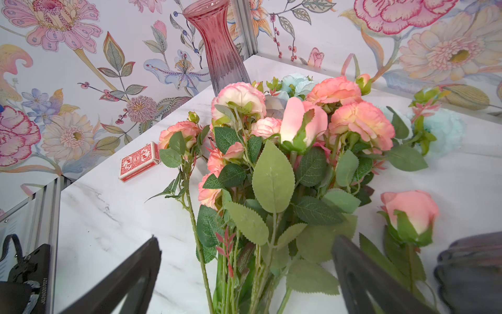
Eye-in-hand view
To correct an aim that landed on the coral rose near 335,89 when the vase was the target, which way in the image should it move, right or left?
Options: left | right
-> left
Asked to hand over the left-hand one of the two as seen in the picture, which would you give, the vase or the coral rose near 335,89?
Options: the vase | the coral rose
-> the vase
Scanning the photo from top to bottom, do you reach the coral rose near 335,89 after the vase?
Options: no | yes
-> yes
